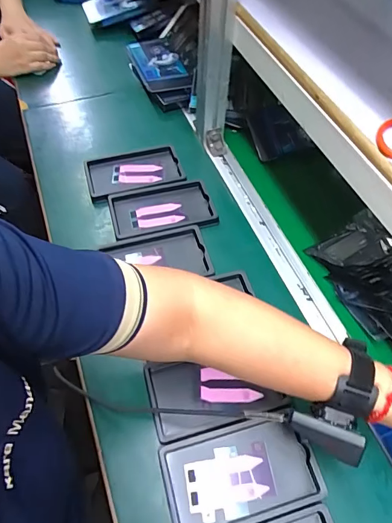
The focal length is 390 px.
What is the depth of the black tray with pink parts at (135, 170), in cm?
65.8
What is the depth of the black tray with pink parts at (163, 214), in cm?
61.9
